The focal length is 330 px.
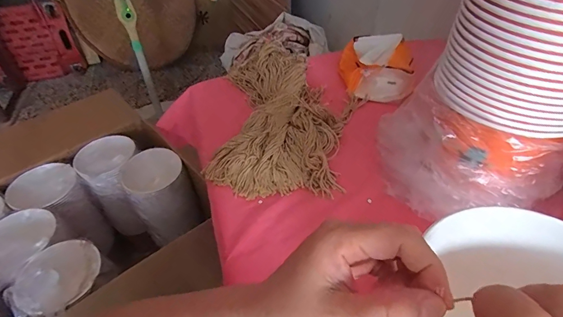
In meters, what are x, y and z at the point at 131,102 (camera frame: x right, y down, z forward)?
(-0.857, -0.320, 1.909)

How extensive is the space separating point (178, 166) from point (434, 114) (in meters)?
0.710

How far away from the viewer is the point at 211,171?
1.539 ft

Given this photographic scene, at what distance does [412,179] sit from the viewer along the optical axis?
40.4cm

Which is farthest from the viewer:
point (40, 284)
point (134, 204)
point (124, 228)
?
point (124, 228)

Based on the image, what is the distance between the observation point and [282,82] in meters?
0.564

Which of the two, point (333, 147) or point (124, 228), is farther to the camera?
point (124, 228)

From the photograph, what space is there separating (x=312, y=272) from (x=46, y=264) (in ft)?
2.466

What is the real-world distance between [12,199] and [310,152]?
0.826m

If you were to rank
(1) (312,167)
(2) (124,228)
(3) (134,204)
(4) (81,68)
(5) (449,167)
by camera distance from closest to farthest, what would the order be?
1. (5) (449,167)
2. (1) (312,167)
3. (3) (134,204)
4. (2) (124,228)
5. (4) (81,68)

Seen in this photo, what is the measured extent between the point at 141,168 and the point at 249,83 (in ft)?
1.543

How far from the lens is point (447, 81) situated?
1.191 ft

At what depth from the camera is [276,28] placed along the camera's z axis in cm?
116.2

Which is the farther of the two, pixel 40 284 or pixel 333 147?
pixel 40 284

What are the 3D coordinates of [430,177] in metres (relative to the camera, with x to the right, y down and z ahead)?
(0.176, 0.023, 0.397)

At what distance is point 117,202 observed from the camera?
0.983 m

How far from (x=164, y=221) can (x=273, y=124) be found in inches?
23.23

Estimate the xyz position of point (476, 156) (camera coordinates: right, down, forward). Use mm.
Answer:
(220, -3, 377)

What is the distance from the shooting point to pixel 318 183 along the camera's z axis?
453mm

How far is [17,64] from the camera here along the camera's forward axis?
201.5cm

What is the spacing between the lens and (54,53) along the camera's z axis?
2.057 meters

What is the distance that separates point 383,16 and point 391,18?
2.7 centimetres

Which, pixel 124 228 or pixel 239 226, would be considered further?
pixel 124 228
